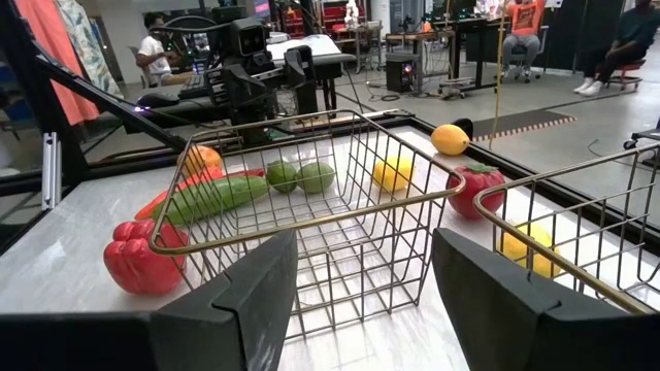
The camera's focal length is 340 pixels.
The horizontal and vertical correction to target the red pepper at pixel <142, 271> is 190 mm to the left and 127 mm down.
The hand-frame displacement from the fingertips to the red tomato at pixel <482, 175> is 160 mm to the right, 68 mm down and 274 mm forward.
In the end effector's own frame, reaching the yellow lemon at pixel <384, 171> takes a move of 60 mm to the right, 92 mm down and 365 mm forward.
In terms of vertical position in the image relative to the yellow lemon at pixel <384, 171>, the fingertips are further down.
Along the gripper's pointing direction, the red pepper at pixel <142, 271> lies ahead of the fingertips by 168 mm.
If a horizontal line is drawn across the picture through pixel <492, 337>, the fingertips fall above it.
